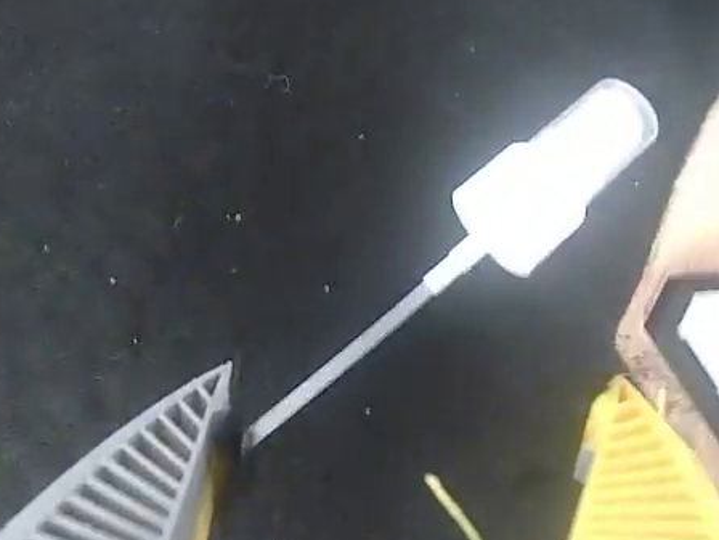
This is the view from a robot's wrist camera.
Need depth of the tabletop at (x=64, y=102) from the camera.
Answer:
Around 0.180 metres.
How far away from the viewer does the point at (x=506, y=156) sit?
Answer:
0.154 metres.
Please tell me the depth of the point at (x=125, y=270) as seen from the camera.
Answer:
Estimated at 0.175 metres.
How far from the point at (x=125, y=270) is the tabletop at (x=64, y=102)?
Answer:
Best guess: 0.046 metres.
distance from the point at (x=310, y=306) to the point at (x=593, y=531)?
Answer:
I get 0.093 metres.
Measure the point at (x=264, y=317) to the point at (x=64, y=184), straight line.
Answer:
~0.060 metres
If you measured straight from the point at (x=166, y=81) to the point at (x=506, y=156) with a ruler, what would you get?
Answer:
Around 0.086 metres.
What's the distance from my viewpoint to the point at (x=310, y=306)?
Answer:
I'd say 0.173 metres.
